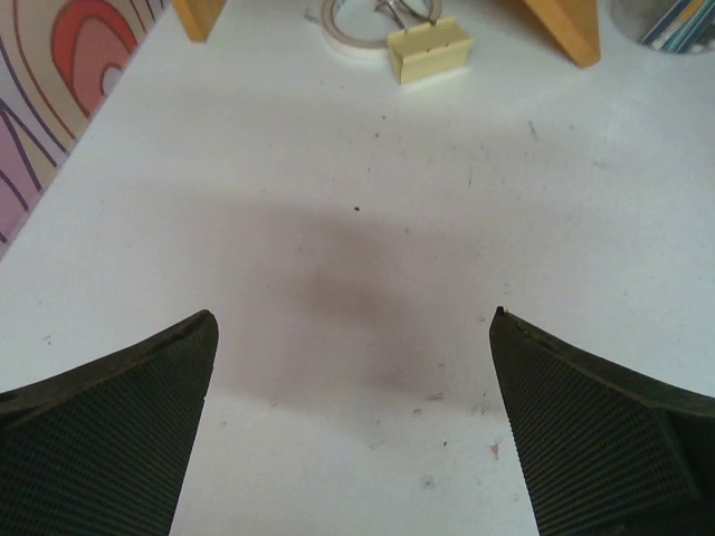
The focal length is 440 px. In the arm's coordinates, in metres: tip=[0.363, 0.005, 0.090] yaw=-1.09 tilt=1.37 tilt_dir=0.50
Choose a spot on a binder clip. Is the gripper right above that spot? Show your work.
Binder clip: pixel (422, 50)
Spot straight below the gripper: (363, 378)
Error right in the picture ≈ 0.042 m
Error up in the picture ≈ 0.210 m
Picture right, in the arm's axes = (cos(yaw), sin(yaw)) = (cos(-1.09), sin(-1.09)) = (0.462, -0.887)
Picture up, in the arm's axes = (-sin(yaw), cos(yaw)) = (0.887, 0.462)
Move = error right × picture right + error up × picture up = 0.042 × (0.462, -0.887) + 0.210 × (0.887, 0.462) = (0.206, 0.060) m
Goal = tip + move = (0.363, 0.005) + (0.206, 0.060) = (0.569, 0.065) m
Distance to move = √(0.206² + 0.060²) = 0.215 m
Lined up (within 0.02 m)? 0.215 ≥ 0.02, so no
